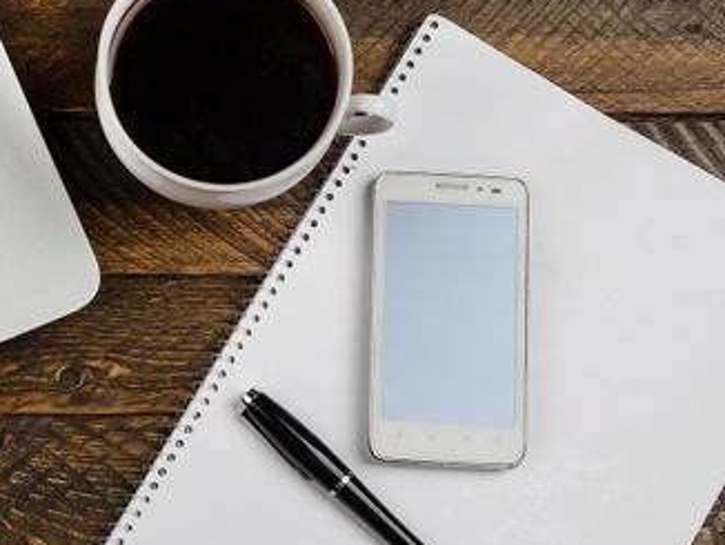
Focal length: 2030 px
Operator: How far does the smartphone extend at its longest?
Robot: roughly 12.5 cm
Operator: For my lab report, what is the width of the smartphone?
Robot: roughly 6.7 cm
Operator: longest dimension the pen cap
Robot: roughly 5.6 cm
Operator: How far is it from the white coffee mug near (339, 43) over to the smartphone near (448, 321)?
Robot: roughly 13.9 cm
